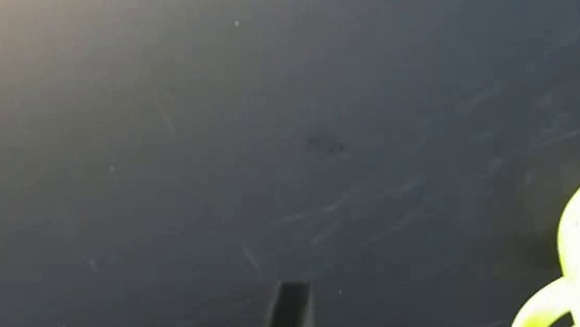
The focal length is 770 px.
[request] in the picture how much farther away point x=58, y=135 is than point x=560, y=96
[reply] 67 mm
[request] Report the depth value at point x=134, y=216.
[reply] 446 mm
[request] Compute the depth of point x=431, y=157 in camera coordinates.
[reply] 398 mm
[request] If you measured straight from point x=386, y=24 to point x=186, y=94 with a ruler, what would you get?
[reply] 112 mm
